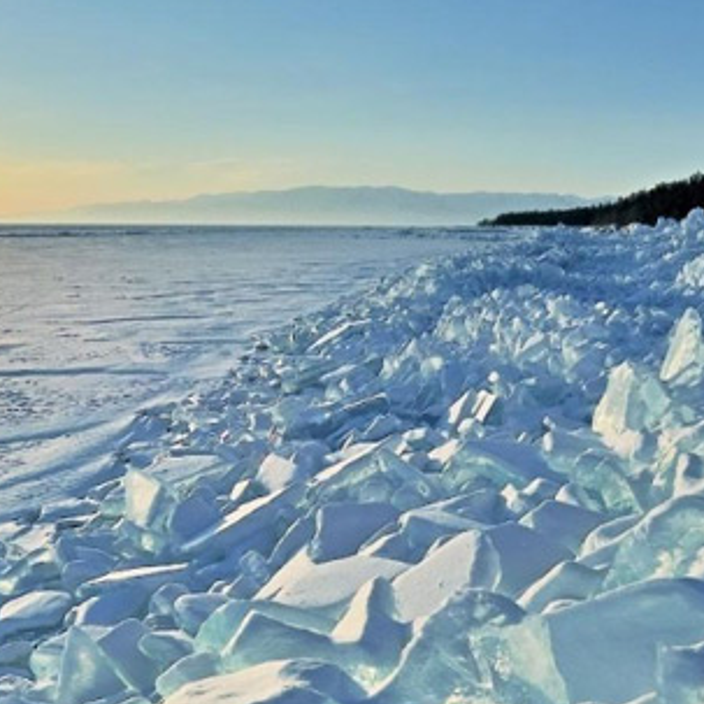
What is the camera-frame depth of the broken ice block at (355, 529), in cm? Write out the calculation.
Edge pixels: (312, 535), (397, 518)
True size across the view ≈ 28.1 cm
Size in the image = √((397 − 312)² + (535 − 518)²) = 87 px
Focal length ≈ 920 px
Depth = focal length × true size / size in the image = 920 × 28.1 / 87 = 297.1 cm
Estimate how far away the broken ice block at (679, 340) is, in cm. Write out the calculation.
Edge pixels: (693, 308), (669, 380)
True size across the view ≈ 37.1 cm
Size in the image = √((693 − 669)² + (380 − 308)²) = 76 px
Depth = focal length × true size / size in the image = 920 × 37.1 / 76 = 449.1 cm
